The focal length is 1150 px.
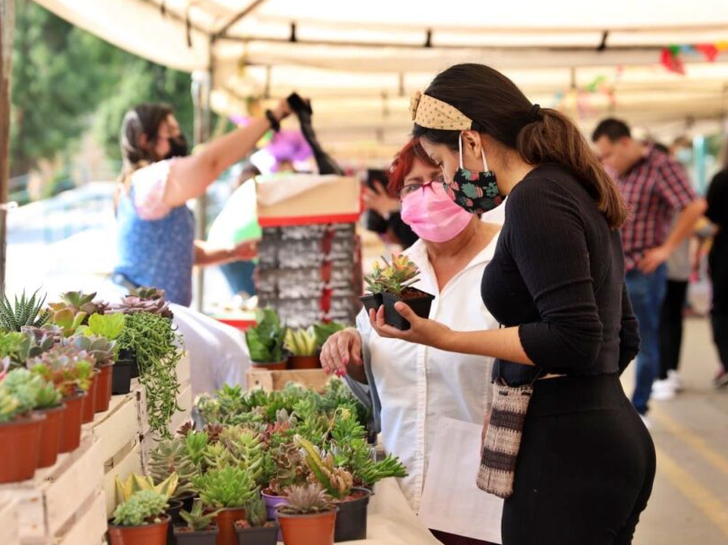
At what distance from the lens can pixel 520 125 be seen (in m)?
2.51

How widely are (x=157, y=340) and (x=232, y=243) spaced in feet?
9.80

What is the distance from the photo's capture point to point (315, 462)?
2630 mm

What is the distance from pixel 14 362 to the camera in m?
2.17

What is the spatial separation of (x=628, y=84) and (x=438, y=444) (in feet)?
24.7

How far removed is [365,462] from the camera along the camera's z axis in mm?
2750

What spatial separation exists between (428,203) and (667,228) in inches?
192

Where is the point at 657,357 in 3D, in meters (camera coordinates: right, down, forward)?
(1.97, 0.57, 7.65)

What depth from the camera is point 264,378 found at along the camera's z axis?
14.4ft

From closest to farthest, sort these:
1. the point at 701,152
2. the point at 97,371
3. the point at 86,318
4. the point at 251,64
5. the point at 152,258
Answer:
the point at 97,371 < the point at 86,318 < the point at 152,258 < the point at 251,64 < the point at 701,152

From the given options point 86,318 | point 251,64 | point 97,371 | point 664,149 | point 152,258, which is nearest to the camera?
point 97,371

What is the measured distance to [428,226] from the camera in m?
3.26

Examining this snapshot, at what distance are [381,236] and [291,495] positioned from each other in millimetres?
4137

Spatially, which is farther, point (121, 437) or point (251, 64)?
point (251, 64)

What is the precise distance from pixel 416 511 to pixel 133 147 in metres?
2.54

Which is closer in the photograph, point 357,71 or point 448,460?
point 448,460

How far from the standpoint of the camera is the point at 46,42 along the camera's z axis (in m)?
30.1

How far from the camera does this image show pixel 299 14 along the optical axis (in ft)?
22.9

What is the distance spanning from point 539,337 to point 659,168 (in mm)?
5591

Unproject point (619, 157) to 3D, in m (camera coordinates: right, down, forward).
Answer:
(1.68, -0.76, 7.54)

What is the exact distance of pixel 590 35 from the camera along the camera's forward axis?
24.6 feet

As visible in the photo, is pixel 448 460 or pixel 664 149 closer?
pixel 448 460

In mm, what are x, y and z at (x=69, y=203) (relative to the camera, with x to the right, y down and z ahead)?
(-5047, -1192, 19871)
